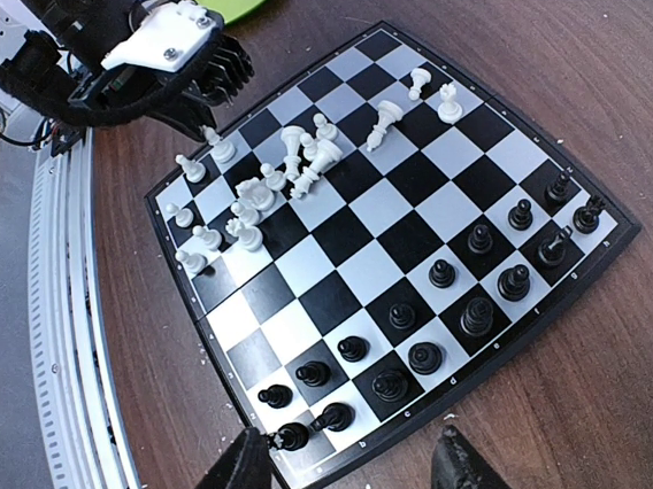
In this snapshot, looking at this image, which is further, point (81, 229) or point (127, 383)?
point (81, 229)

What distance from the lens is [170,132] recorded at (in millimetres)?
378

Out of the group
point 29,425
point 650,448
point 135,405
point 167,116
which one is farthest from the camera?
point 29,425

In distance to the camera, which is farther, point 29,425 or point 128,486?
point 29,425

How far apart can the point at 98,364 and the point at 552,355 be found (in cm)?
36.4

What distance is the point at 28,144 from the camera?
473 millimetres

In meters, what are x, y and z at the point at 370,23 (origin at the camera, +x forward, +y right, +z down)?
(0.346, 0.043, -0.221)

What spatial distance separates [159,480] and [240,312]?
0.522 feet

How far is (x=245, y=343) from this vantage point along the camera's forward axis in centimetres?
25.1

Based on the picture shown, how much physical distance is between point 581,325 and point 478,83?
189 mm

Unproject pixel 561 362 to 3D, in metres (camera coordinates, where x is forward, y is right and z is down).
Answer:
(0.198, 0.141, 0.072)

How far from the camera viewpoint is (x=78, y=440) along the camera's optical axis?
28.5cm

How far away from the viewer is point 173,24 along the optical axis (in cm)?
17.6

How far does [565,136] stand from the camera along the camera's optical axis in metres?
0.245

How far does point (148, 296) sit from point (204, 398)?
0.343ft

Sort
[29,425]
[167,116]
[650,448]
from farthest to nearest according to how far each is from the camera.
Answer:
[29,425] > [167,116] > [650,448]

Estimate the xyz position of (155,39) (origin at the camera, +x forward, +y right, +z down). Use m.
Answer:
(0.174, -0.091, -0.108)

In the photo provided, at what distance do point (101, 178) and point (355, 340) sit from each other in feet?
1.151

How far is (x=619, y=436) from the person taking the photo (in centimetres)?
16.9

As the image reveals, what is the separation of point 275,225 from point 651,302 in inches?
10.37

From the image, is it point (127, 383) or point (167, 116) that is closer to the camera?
point (167, 116)

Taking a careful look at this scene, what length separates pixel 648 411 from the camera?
0.547 ft

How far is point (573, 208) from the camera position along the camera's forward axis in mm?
211
